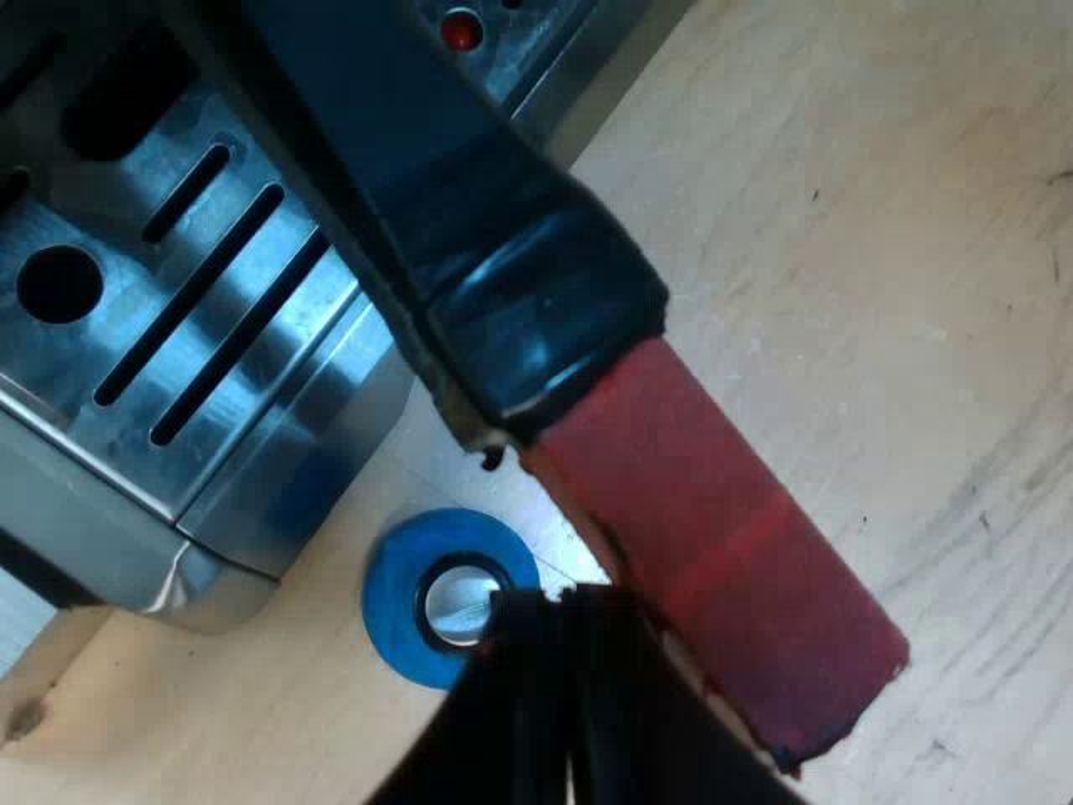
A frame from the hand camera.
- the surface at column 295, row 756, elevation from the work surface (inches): 0
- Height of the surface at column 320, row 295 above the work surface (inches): 2
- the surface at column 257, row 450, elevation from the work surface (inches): 2
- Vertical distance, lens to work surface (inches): 12
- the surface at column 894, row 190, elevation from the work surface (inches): 0
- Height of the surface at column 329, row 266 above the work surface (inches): 2
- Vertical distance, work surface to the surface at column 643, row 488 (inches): 8
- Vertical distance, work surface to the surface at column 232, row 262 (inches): 2
